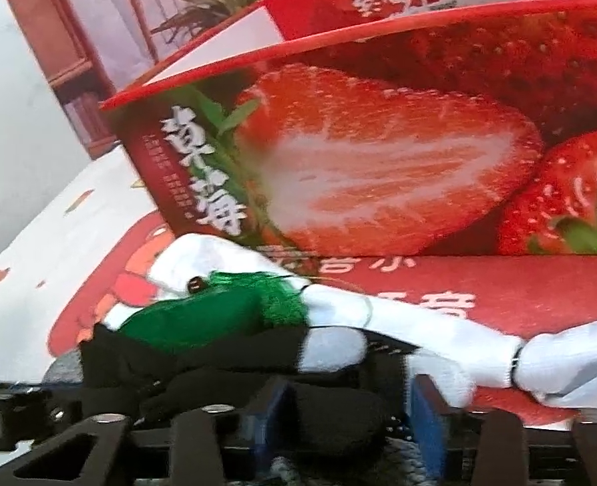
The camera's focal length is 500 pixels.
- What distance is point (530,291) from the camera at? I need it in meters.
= 0.225
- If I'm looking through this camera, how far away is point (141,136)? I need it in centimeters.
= 29.8
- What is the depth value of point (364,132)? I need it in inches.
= 9.2
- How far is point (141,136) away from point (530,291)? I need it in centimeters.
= 24.1
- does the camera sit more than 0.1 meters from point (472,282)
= yep
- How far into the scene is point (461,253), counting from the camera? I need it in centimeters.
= 25.9
